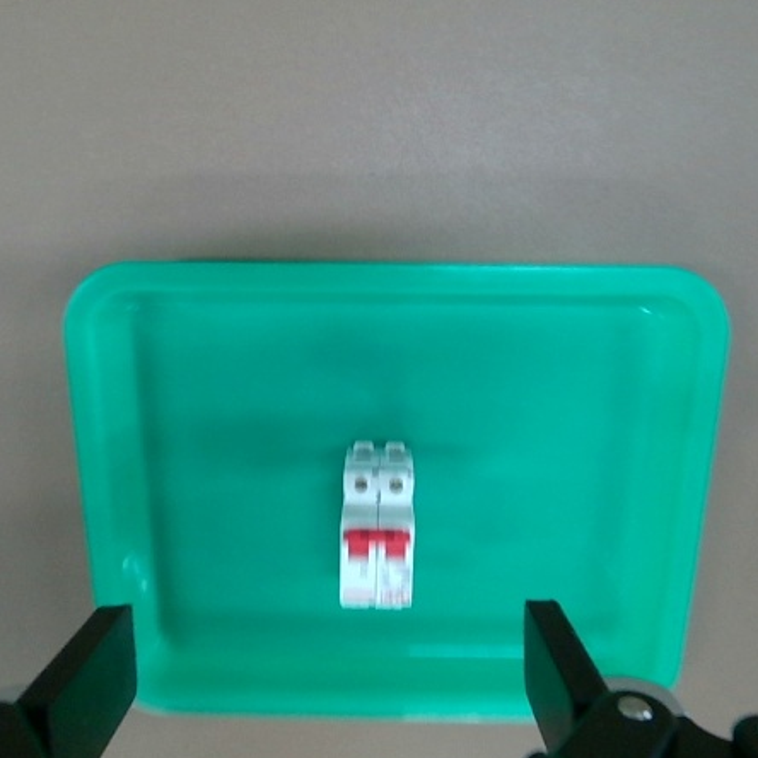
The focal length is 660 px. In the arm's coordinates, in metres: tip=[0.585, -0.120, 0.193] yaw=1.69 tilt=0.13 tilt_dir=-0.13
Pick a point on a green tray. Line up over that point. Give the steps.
Green tray: at (548, 395)
Where the gripper would land: (360, 396)
Gap right in the image ≈ 0.101 m
Gap up in the image ≈ 0.001 m
Image right, in the arm's axes = (cos(yaw), sin(yaw)) = (cos(1.69), sin(1.69)) = (-0.119, 0.993)
Image up, in the arm's axes = (-sin(yaw), cos(yaw)) = (-0.993, -0.119)
Move = gap right · image right + gap up · image up = 0.101 · (-0.119, 0.993) + 0.001 · (-0.993, -0.119) = (-0.013, 0.100) m
Target = tip + move = (0.585, -0.120) + (-0.013, 0.100) = (0.572, -0.020) m
Distance to move = √((-0.013)² + 0.100²) = 0.101 m
Lined up already (within 0.02 m)? 0.101 ≥ 0.02, so no
